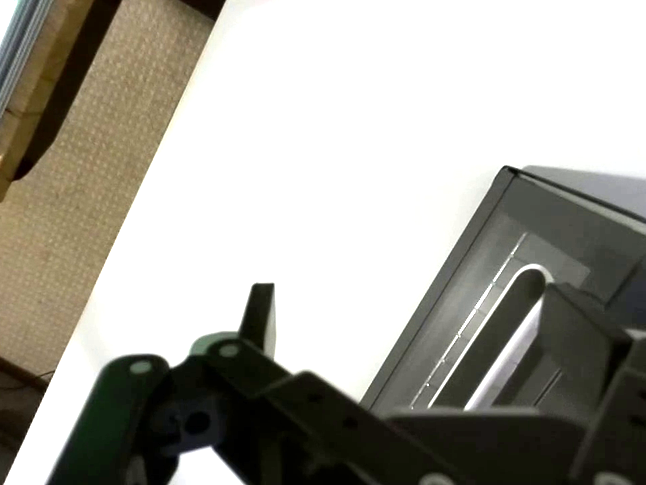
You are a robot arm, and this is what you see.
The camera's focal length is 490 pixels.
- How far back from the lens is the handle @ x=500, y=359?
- 9.5in.
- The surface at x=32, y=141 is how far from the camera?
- That's 19.5in.
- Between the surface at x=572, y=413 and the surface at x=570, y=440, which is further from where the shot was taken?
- Farther: the surface at x=572, y=413
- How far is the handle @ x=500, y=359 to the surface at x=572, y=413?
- I'd say 1.7in.
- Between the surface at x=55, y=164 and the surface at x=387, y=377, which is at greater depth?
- The surface at x=55, y=164 lies farther out.
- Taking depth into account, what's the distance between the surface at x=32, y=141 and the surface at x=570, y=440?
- Looks like 21.5in.
